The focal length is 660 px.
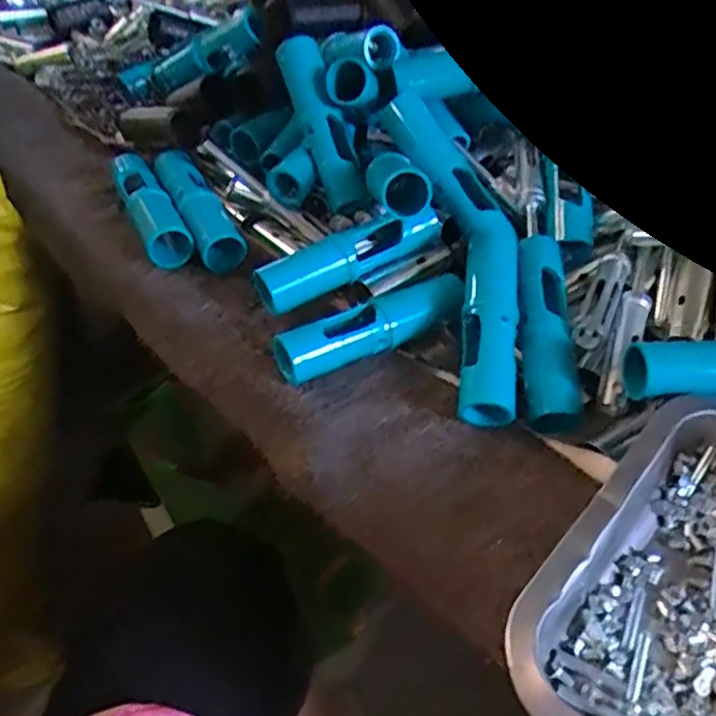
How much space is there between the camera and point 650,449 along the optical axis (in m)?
0.30

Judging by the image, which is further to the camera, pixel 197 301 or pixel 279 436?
pixel 197 301

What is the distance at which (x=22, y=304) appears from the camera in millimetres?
589

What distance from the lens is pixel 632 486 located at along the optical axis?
0.29 m

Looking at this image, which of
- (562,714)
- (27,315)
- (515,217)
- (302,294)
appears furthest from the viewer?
(27,315)

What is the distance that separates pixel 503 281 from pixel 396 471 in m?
0.13

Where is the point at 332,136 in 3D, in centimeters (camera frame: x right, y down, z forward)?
(-1.7, -14.7, 43.9)

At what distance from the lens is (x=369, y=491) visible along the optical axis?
336mm

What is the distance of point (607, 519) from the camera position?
27.9cm

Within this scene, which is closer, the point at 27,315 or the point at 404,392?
the point at 404,392

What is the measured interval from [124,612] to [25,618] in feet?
0.98

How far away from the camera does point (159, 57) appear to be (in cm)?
63.4

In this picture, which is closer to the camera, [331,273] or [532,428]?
[532,428]

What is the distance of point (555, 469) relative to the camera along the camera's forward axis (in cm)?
34.3

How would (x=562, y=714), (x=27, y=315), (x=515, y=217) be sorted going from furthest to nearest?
1. (x=27, y=315)
2. (x=515, y=217)
3. (x=562, y=714)

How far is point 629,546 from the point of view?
0.30 meters

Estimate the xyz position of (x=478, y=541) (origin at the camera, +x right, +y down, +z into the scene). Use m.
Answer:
(0.058, 0.088, 0.317)

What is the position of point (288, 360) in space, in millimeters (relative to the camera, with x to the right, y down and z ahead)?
(-38, 1, 360)

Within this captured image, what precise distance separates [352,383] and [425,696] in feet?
1.92

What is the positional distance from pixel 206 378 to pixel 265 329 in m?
0.05

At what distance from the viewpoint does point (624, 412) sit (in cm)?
37.4

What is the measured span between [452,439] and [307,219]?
207 mm

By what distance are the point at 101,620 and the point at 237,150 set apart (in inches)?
15.13
